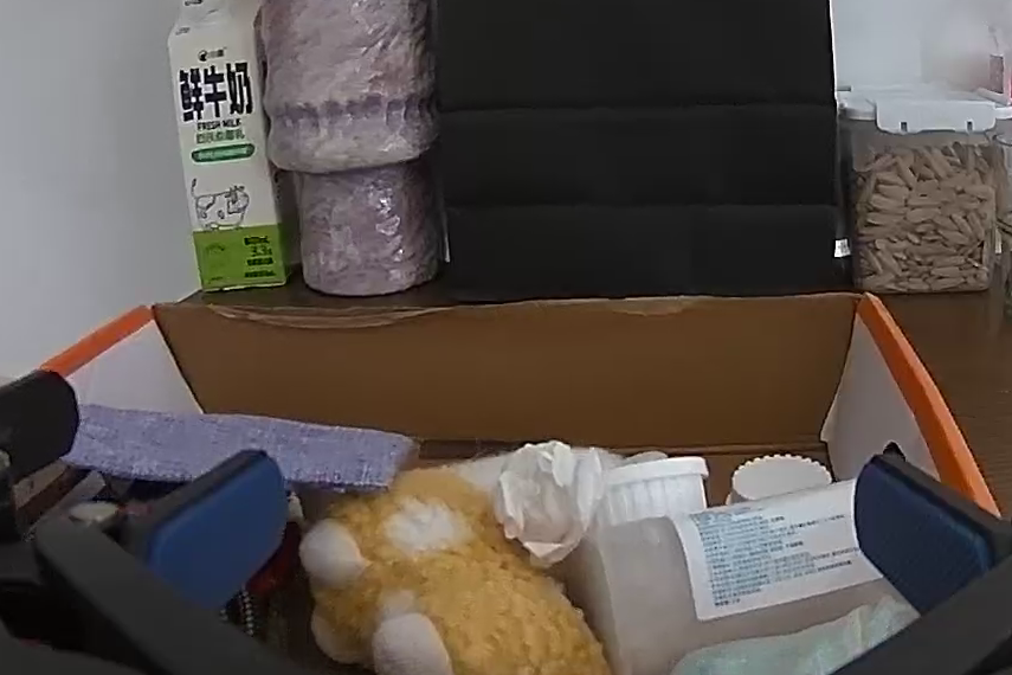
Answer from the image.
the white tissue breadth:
27 millimeters.
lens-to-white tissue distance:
216 millimeters.
